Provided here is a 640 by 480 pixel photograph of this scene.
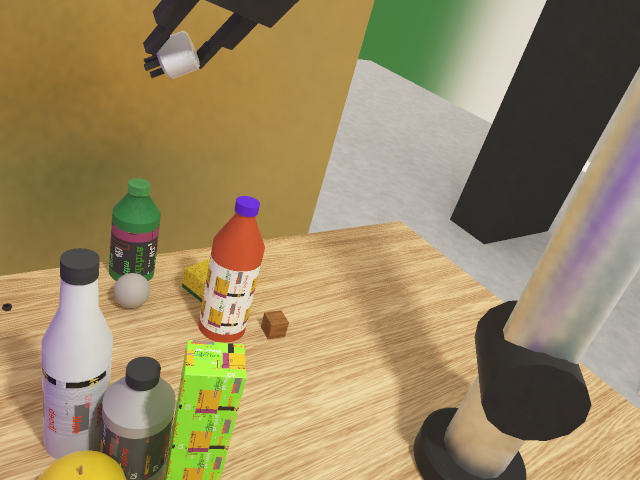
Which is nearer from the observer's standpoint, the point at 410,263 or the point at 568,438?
the point at 568,438

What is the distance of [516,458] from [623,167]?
0.388 meters

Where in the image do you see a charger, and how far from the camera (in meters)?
(174, 57), 0.458 meters

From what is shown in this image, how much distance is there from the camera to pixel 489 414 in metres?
0.522

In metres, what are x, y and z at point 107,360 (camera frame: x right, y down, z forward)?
(-0.198, 0.112, 0.480)

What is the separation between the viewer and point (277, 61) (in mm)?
1136

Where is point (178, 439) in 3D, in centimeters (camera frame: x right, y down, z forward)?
(-11.9, 16.8, 43.4)

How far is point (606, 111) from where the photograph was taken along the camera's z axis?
2.727 metres

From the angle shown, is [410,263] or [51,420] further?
[410,263]

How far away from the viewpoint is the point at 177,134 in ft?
3.594

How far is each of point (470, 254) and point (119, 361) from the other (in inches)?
88.35

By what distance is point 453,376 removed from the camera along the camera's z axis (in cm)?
77.8

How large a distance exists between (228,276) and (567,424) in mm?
414

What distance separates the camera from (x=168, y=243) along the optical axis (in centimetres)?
124.1

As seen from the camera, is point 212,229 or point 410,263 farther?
point 212,229

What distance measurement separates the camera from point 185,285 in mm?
786

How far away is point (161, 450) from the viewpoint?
50.2 cm

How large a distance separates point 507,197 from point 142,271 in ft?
7.377
